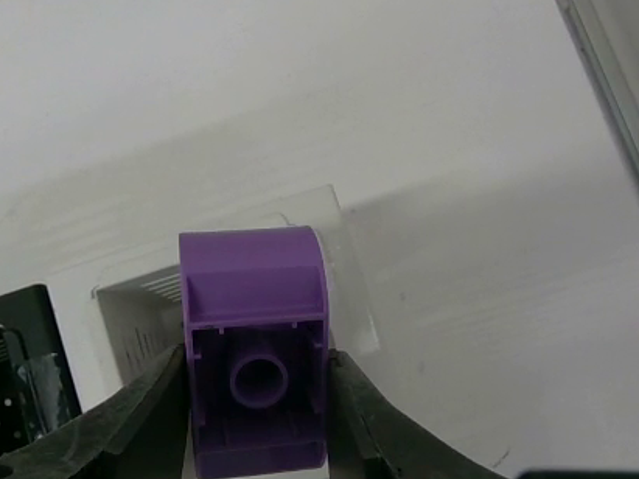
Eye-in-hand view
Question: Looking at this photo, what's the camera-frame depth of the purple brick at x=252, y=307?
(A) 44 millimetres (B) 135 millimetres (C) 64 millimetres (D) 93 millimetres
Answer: B

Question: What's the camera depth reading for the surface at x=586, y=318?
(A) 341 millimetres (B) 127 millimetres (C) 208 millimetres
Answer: A

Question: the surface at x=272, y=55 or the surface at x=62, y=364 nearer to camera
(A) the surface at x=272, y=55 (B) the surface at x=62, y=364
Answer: B

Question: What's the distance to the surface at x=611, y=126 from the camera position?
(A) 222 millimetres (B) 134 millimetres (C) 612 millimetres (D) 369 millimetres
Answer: D

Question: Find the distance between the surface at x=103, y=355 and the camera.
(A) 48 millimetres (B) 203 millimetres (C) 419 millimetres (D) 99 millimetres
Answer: B

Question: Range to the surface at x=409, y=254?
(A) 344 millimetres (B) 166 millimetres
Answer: A

